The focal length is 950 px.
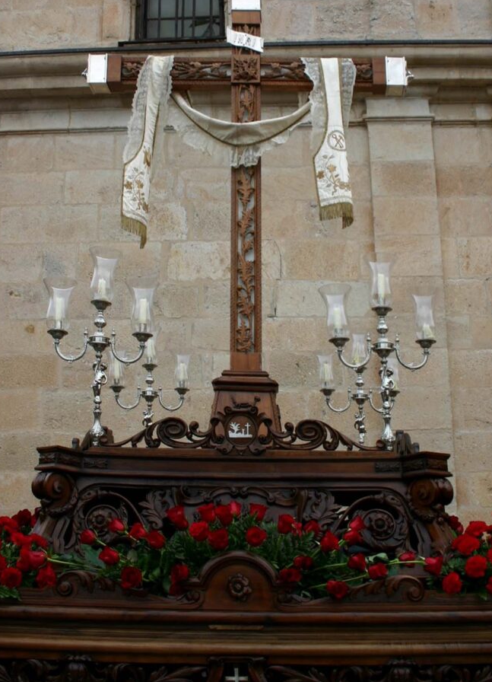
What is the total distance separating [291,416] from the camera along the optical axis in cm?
729

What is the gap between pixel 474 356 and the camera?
292 inches

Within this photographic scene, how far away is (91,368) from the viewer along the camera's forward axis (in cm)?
755

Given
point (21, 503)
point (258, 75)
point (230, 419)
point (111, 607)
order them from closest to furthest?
point (111, 607), point (230, 419), point (258, 75), point (21, 503)

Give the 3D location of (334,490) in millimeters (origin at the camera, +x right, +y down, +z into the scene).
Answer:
(401, 679, 4311)

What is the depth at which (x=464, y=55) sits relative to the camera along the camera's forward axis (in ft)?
25.7

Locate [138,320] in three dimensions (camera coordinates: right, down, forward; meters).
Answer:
(-0.59, -0.11, 5.17)

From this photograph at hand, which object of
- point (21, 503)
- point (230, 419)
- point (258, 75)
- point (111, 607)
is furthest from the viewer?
point (21, 503)

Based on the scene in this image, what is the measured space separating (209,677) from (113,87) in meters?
3.53

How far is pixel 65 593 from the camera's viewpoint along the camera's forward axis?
11.6 feet

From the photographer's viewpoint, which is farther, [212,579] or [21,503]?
[21,503]

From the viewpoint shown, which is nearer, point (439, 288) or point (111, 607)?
point (111, 607)

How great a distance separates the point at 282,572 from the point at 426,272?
443 centimetres

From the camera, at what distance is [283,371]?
24.4ft

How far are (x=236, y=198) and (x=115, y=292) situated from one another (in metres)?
2.61

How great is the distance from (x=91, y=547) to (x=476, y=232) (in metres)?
4.85

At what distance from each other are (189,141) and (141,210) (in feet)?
1.97

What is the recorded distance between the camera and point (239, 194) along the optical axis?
5.32m

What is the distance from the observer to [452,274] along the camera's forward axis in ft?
25.0

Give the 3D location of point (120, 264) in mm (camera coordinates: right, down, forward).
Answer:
(-1031, -628, 7772)

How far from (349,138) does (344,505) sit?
4.37 m

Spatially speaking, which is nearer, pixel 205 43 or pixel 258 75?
pixel 258 75

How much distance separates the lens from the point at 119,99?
8081 millimetres
